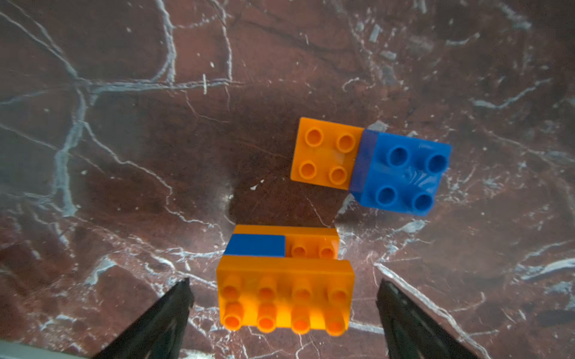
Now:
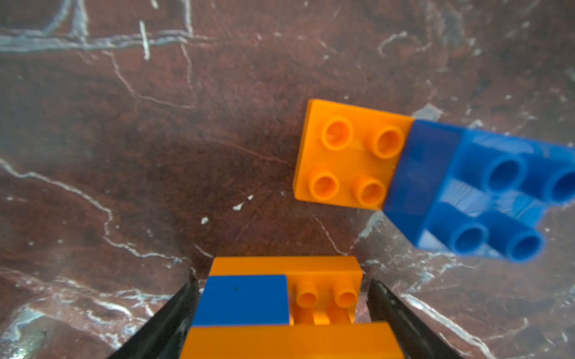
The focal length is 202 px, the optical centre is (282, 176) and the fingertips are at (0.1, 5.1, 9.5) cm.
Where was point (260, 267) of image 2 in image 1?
[268, 230]
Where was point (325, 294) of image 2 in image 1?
[312, 250]
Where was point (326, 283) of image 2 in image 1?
[313, 243]
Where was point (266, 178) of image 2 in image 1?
[273, 167]
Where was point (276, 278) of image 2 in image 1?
[277, 236]
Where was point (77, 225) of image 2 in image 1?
[149, 197]
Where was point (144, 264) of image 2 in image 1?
[188, 228]
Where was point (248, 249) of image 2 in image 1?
[259, 219]
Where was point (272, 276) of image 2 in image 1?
[275, 235]
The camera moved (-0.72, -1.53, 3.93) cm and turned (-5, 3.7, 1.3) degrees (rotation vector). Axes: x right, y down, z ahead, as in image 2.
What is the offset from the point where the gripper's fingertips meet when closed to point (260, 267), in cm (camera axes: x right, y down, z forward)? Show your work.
Same point in image 1: (268, 230)
Lens distortion: small
Without the rotation = (268, 230) rotated by (5, -3.7, -1.3) degrees = (256, 212)
Disparity in y = 212 - 267 = -55 px
Pixels from centre = 212 - 176 = 36 px
Depth = (focal length * move down - pixels from centre * move ahead) / disparity = (202 * (-1.53) - 36 * 3.93) / (-55) = (-309.06 - 141.48) / (-55) = -450.54 / (-55) = 8.2 cm
Right of the camera: about -0.9 cm
Down from the camera: about 3.4 cm
Offset = (right, down, depth) - fingertips = (-0.9, 3.4, 8.2) - (0.1, 5.1, 9.5) = (-1.0, -1.7, -1.3) cm
Between the fingers? no
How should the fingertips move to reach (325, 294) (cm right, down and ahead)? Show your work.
Same point in image 1: (312, 250)
Lens distortion: small
Without the rotation = (312, 250) rotated by (5, -3.7, -1.3) degrees = (300, 230)
Disparity in y = 230 - 294 = -64 px
Pixels from centre = 230 - 176 = 54 px
Depth = (focal length * move down - pixels from centre * move ahead) / disparity = (202 * (-1.53) - 54 * 3.93) / (-64) = (-309.06 - 212.22) / (-64) = -521.28 / (-64) = 8.1 cm
Right of the camera: about 1.7 cm
Down from the camera: about 4.4 cm
Offset = (right, down, depth) - fingertips = (1.7, 4.4, 8.1) - (0.1, 5.1, 9.5) = (1.6, -0.7, -1.4) cm
Between the fingers? maybe
